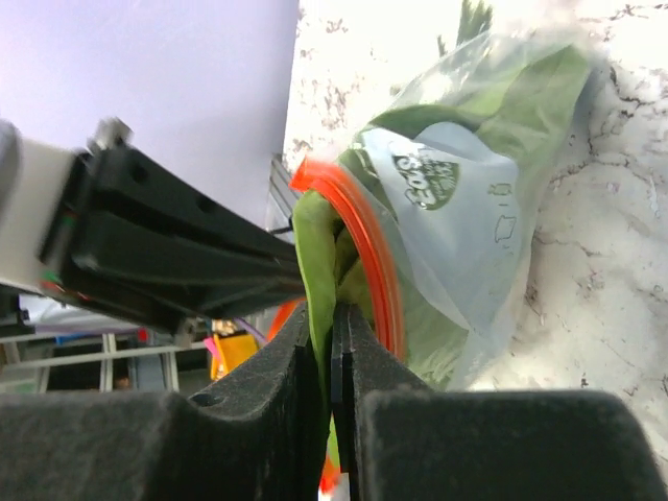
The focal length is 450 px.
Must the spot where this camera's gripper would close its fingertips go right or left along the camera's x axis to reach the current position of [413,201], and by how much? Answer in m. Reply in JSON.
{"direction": "right", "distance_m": 0.029}

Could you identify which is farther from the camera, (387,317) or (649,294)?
(649,294)

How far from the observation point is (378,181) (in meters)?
0.154

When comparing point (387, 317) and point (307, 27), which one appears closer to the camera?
point (387, 317)

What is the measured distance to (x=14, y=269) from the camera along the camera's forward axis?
17.2 centimetres

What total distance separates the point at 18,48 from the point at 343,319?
686 millimetres

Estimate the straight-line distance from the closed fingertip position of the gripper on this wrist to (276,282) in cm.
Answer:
7.5

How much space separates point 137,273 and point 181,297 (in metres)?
0.041

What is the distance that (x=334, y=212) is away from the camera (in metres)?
0.148

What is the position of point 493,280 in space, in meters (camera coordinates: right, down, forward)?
(0.062, 0.012, 0.175)

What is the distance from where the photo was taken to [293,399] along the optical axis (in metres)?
0.083

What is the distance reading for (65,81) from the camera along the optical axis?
2.068ft

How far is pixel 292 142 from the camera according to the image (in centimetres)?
69.4

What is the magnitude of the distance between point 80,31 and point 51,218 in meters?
0.555

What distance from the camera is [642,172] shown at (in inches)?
8.25

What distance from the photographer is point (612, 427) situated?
0.032 m

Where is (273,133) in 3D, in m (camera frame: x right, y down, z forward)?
(-0.100, -0.196, 0.762)

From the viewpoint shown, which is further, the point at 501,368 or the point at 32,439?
the point at 501,368

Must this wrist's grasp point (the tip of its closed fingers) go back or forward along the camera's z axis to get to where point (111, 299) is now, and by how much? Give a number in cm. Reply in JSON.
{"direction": "forward", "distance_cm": 4.2}

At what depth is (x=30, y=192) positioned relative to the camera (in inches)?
6.89

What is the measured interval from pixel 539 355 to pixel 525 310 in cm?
2.8

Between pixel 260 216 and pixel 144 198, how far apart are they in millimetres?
657

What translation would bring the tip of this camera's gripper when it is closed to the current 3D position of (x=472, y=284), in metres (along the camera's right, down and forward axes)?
(0.053, -0.007, 0.017)

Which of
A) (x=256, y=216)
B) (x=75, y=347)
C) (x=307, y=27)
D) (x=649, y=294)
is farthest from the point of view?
(x=75, y=347)

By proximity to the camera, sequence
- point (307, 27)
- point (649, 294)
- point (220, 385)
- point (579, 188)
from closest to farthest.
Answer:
point (220, 385), point (649, 294), point (579, 188), point (307, 27)

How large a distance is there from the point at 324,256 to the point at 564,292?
0.588 feet

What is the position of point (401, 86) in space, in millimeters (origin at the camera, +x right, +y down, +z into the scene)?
(61, -147, 403)
